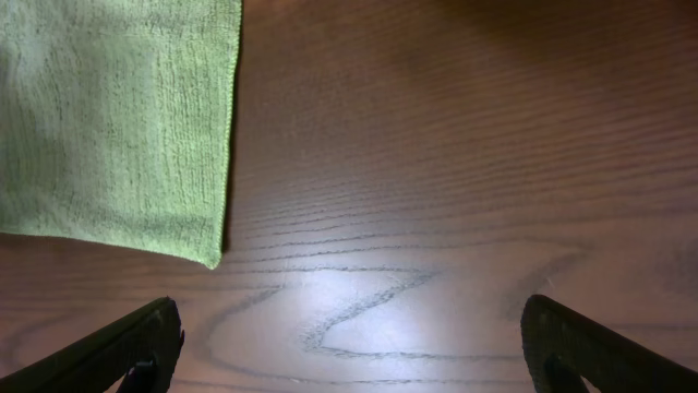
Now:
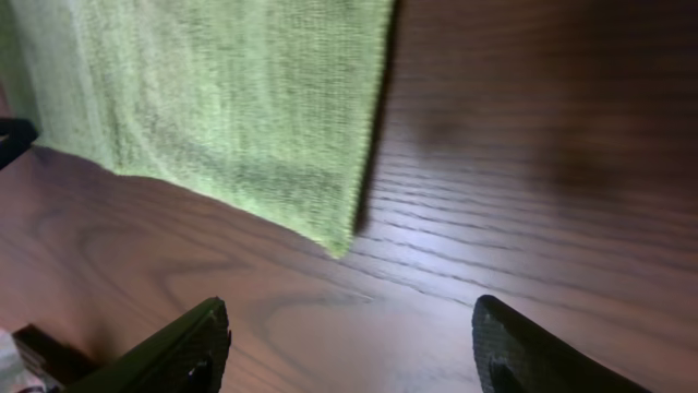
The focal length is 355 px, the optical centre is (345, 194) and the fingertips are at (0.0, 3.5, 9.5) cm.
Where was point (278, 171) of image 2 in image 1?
[172, 221]
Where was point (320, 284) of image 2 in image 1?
[242, 293]
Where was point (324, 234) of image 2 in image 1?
[205, 256]
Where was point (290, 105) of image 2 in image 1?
[179, 179]
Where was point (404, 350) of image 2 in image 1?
[305, 316]
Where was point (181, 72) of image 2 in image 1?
[97, 163]
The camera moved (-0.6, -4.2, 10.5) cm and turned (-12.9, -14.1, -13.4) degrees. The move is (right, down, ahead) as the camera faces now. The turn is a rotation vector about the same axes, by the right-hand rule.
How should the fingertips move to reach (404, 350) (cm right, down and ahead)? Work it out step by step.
Match in image 1: (305, 316)
Lens distortion: small
With the camera's turn undone = (305, 316) rotated by (12.9, 14.1, 13.4) degrees = (375, 230)
Parallax in y = 230 - 350 = -120 px
Pixels from centre = 230 - 194 = 36 px
Depth = (focal length * move down - pixels from centre * move ahead) / parallax = (355 * (-4.2) - 36 * 10.5) / (-120) = (-1491 - 378) / (-120) = -1869 / (-120) = 15.6 cm
Right of the camera = (x - centre x) * depth / focal length = (404 - 345) * 15.6 / 355 = 2.6 cm
Down from the camera = (y - centre y) * depth / focal length = (350 - 194) * 15.6 / 355 = 6.9 cm
From the fingertips = (right, down, depth) - fingertips = (2.6, 6.9, 15.6) - (0.0, 3.5, 9.5) = (2.6, 3.4, 6.1) cm
Would the fingertips close on that exact spot? no
